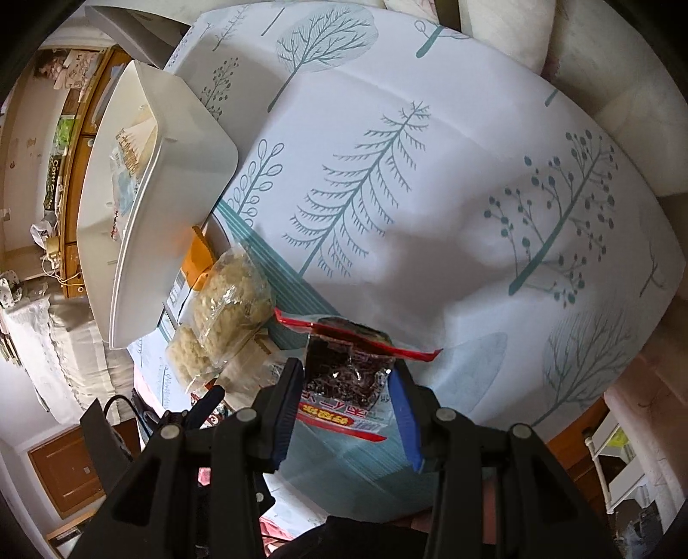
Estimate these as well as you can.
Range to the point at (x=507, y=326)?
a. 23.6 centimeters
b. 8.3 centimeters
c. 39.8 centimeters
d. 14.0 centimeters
d
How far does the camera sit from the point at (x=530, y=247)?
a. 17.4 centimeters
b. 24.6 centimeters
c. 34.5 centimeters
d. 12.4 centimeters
d
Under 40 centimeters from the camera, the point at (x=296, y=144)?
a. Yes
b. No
a
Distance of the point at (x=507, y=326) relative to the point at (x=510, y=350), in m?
0.017 meters.
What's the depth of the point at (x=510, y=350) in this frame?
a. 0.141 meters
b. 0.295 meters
a
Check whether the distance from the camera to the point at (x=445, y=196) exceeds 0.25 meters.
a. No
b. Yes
a
